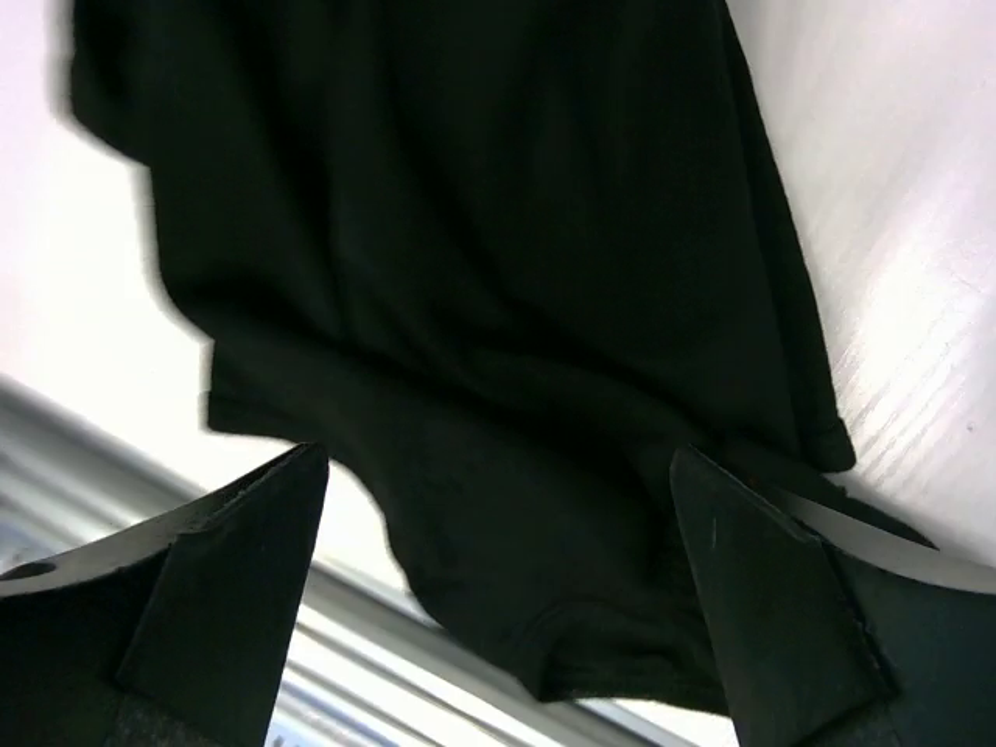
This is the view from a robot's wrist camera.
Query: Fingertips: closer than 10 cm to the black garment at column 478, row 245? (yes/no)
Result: yes
